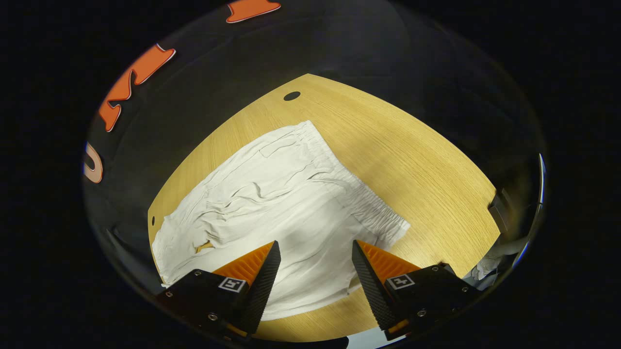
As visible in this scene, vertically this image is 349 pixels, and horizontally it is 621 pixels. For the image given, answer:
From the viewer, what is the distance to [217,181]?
300 mm

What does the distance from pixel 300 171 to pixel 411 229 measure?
189mm

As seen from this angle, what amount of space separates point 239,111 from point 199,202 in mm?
358

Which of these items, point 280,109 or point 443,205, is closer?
point 443,205

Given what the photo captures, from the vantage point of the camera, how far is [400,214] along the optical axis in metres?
0.18

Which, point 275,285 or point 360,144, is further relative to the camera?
point 360,144

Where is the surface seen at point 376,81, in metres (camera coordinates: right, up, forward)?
(0.251, 0.424, 0.451)

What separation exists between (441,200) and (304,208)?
198 mm

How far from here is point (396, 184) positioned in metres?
0.20

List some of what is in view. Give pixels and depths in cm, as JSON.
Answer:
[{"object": "wooden bench", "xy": [413, 159], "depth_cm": 20.5}, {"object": "white trousers", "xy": [272, 203], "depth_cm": 22.8}]

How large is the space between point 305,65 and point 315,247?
0.59 meters

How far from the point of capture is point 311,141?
25.9 cm

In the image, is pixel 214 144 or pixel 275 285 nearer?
pixel 275 285

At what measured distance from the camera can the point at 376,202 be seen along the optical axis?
18.2cm

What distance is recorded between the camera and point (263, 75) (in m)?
0.37

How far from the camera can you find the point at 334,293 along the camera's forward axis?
0.14 m

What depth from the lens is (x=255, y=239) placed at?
0.20 m

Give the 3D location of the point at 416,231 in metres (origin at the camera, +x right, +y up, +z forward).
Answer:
(0.136, -0.078, 0.157)
